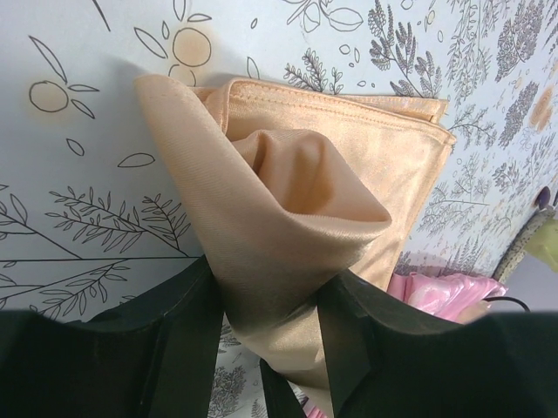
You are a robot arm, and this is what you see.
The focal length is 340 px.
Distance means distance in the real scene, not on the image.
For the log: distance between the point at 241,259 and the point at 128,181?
around 0.045 m
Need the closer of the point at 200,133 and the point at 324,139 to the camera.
the point at 200,133
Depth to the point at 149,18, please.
around 0.093 m
